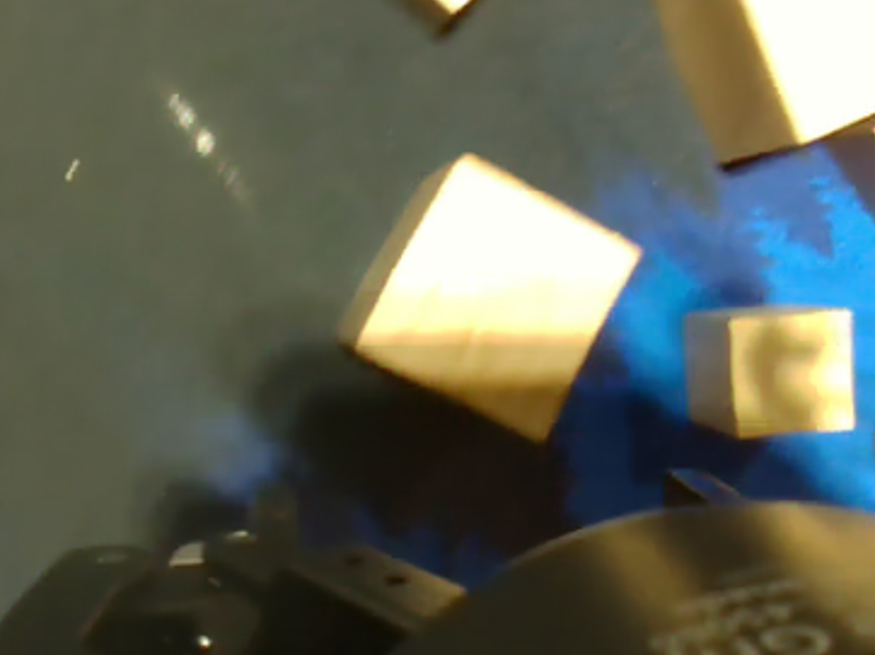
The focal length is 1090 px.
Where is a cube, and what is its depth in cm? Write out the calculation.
Pixel: (772, 351)
Edge pixels: (768, 307), (772, 432)
Span in the image = √((772 − 768)² + (432 − 307)²) = 125 px
Real span ≈ 3.1 cm
Depth = focal length × real span ÷ span in the image = 1090 × 3.1 ÷ 125 = 27.0 cm
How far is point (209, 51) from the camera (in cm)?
29.1
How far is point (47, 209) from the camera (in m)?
0.289
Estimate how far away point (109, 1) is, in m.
0.290
